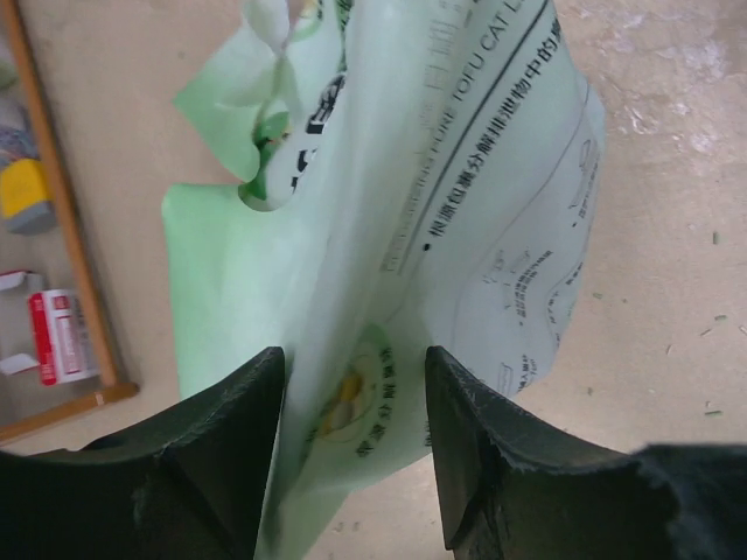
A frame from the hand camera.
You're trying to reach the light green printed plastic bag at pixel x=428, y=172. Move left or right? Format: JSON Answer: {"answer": "right"}
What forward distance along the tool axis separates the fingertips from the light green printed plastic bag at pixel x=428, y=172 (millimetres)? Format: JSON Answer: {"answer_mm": 20}
